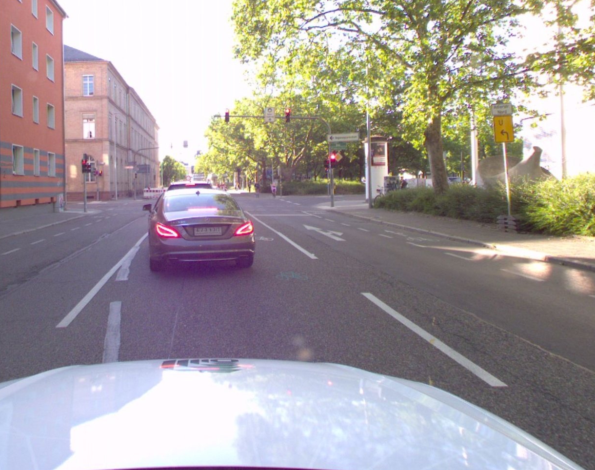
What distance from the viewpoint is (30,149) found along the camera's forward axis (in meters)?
21.1

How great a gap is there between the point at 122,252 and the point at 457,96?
16906 millimetres

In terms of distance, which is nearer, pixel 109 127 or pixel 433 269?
pixel 433 269

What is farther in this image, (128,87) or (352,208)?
(128,87)

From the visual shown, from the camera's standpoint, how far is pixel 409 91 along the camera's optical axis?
58.9ft

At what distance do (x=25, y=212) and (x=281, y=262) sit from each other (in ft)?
57.3

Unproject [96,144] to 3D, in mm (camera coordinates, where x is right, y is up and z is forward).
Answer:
(-19671, 8633, 42551)

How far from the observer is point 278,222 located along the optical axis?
61.7ft

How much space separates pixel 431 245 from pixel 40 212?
65.6 ft

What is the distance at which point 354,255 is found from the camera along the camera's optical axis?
34.0 ft

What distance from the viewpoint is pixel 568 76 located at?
41.8 ft

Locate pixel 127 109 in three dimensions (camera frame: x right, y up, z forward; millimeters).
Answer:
(-20877, 14973, 53617)

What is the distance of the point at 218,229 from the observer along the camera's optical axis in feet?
25.3

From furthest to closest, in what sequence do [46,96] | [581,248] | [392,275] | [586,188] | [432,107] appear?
[46,96] > [432,107] > [586,188] > [581,248] > [392,275]

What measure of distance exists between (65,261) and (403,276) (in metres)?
6.46

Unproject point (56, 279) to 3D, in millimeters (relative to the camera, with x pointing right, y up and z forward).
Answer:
(-4020, -762, 7361)

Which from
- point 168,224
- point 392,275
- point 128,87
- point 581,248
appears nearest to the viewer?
point 168,224

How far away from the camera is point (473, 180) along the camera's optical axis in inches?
689

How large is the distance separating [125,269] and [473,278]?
18.9ft

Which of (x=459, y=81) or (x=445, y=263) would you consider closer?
(x=445, y=263)

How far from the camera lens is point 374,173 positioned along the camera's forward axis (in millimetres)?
31370

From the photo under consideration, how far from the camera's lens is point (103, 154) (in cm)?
4284

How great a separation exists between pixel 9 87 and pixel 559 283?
2058cm
